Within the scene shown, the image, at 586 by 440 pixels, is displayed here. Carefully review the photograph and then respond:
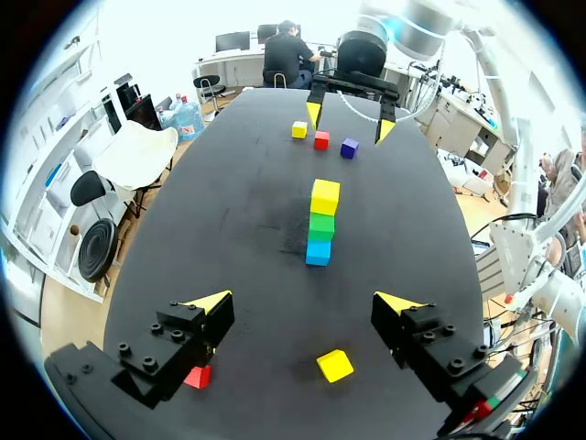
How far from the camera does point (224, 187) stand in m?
0.336

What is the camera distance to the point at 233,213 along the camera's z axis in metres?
0.307

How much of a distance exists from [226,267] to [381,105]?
330 millimetres

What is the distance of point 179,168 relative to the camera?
36.2 cm

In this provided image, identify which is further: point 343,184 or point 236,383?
point 343,184

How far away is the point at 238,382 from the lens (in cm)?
17.3

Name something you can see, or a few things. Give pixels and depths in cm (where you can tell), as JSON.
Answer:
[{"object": "loose yellow cube", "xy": [334, 365], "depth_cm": 17.2}, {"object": "red cube", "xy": [196, 376]}]

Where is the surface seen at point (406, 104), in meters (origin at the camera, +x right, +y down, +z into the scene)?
(1.473, -1.688, 2.050)

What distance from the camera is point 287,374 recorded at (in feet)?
0.610

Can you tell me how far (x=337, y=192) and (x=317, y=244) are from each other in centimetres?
7.1

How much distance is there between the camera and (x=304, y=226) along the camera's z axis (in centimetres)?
30.1

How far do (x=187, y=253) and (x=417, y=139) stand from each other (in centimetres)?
67.0

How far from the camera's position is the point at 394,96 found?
219mm

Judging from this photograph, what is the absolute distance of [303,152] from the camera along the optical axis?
399 millimetres

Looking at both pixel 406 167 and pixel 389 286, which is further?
pixel 406 167

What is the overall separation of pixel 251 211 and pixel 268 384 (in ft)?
0.859

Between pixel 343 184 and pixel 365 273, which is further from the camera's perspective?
pixel 343 184

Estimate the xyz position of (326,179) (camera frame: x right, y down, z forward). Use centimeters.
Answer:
(4.7, -8.6, 35.9)
